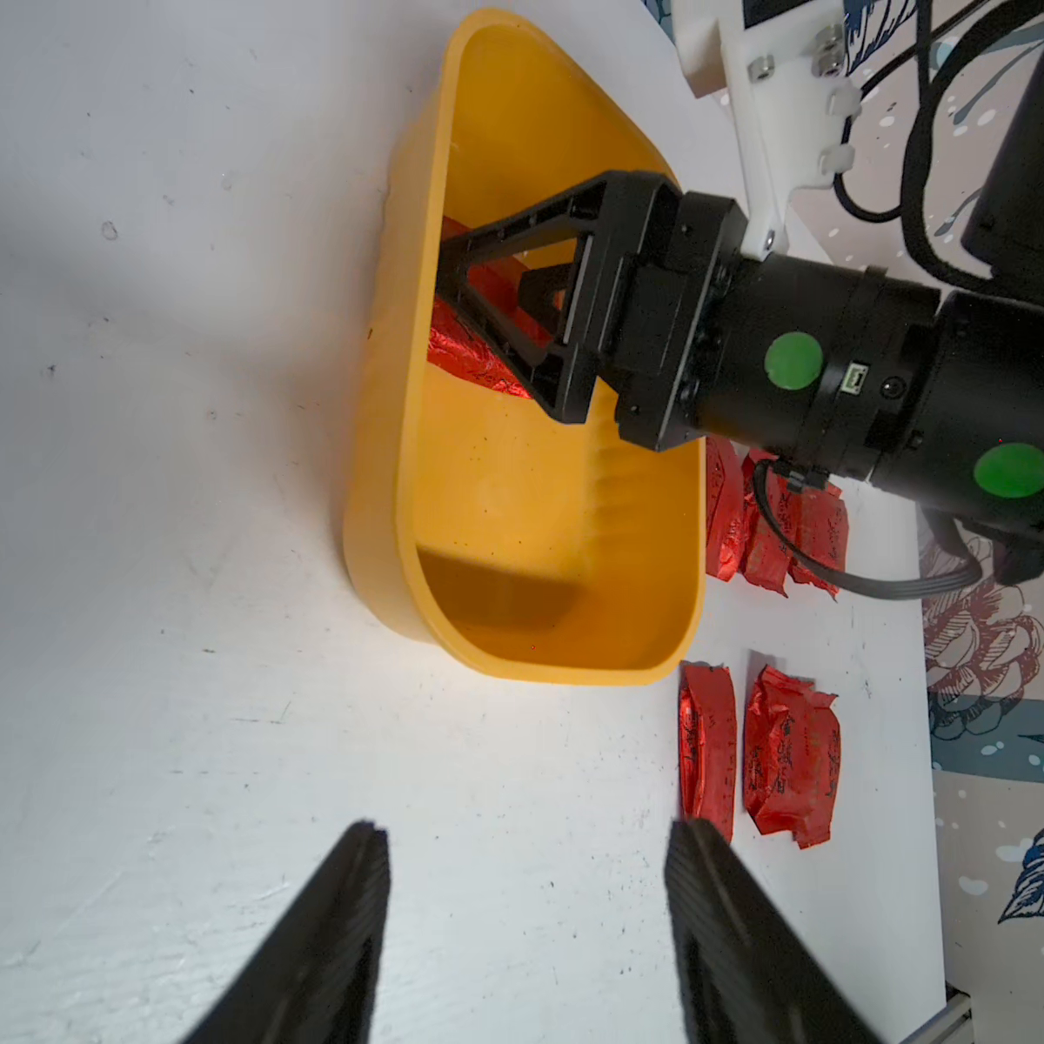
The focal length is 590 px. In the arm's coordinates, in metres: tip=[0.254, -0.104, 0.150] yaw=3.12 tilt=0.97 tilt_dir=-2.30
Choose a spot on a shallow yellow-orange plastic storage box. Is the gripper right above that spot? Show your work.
Shallow yellow-orange plastic storage box: pixel (522, 531)
Spot straight below the gripper: (244, 743)
Gap right in the image: about 0.113 m
Gap up in the image: about 0.078 m
Image right, in the arm's axes = (cos(yaw), sin(yaw)) = (cos(3.12), sin(3.12)) = (-1.000, 0.022)
Image up, in the arm's axes = (-sin(yaw), cos(yaw)) = (-0.022, -1.000)
Move = gap right * image right + gap up * image up = 0.113 * (-1.000, 0.022) + 0.078 * (-0.022, -1.000) = (-0.115, -0.076) m
New position = tip + move = (0.254, -0.104) + (-0.115, -0.076) = (0.139, -0.180) m
Length of the move = sqrt((-0.115)^2 + (-0.076)^2) = 0.138 m
Lined up (within 0.02 m)? 0.138 >= 0.02, so no
